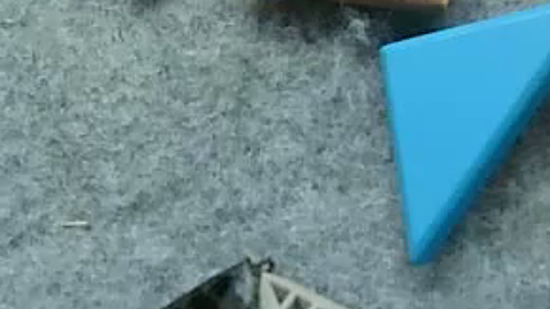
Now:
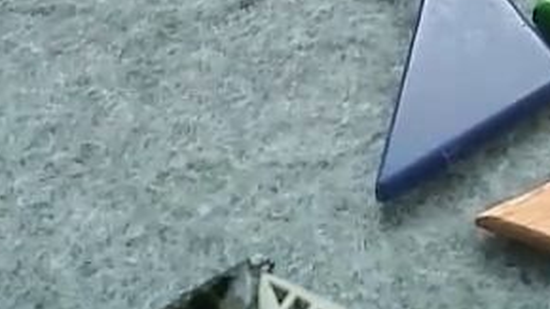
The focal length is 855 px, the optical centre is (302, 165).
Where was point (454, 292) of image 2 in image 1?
[229, 70]
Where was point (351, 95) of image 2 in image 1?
out of view
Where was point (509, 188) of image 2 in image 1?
out of view
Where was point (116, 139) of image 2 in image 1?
out of view
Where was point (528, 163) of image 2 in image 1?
out of view
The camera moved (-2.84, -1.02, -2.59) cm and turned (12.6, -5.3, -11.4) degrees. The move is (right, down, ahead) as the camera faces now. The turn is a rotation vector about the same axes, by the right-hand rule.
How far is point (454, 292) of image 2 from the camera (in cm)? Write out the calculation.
In image 1: (229, 70)
Lens distortion: small
Corrected for the turn = (229, 70) rotated by (-12.6, 5.3, 11.4) degrees = (310, 253)
Parallax in x = 310 - 454 = -144 px
Pixels from centre = 310 - 302 = 8 px
Depth = (focal length × move right - pixels from centre × move ahead) / parallax = (855 × (-2.84) - 8 × (-2.59)) / (-144) = (-2428.2 - (-20.72)) / (-144) = -2407.48 / (-144) = 16.7 cm
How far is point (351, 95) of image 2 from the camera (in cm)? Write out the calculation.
In image 1: out of view, so can't triangulate
Depth ≈ 18.9 cm
